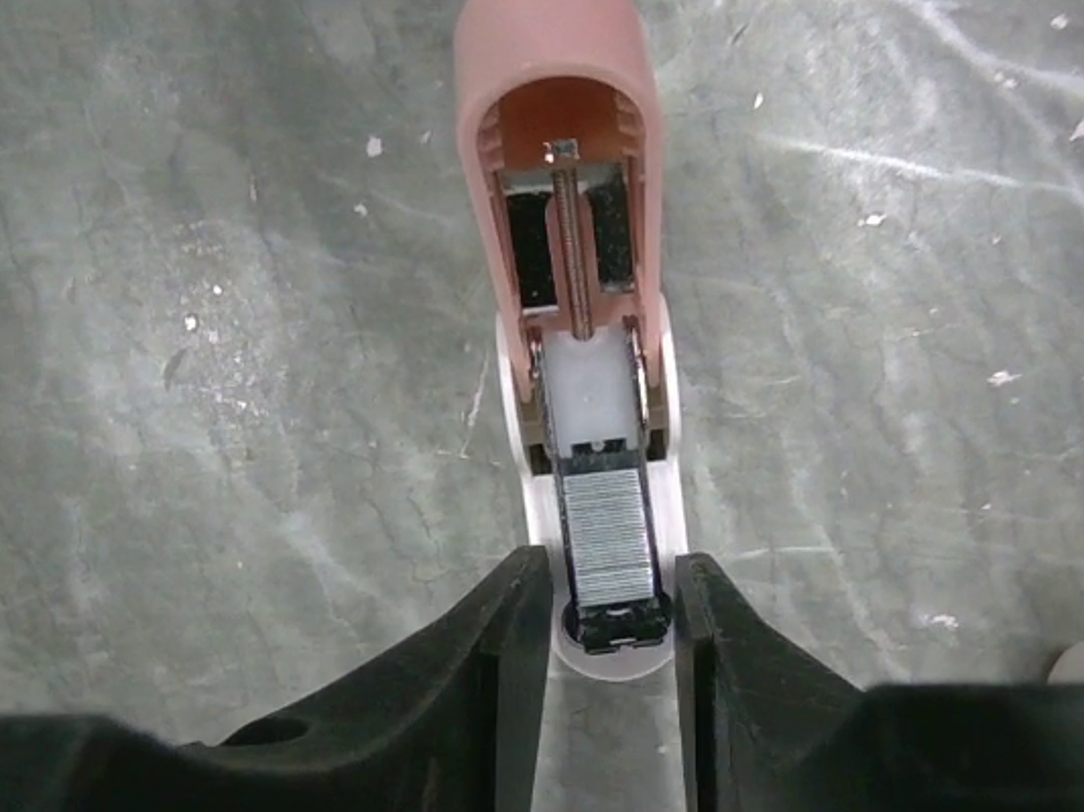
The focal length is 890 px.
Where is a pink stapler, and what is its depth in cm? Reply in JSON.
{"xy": [544, 72], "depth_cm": 8.7}
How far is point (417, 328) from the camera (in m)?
0.157
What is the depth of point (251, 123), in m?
0.152
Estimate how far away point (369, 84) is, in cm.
15.3
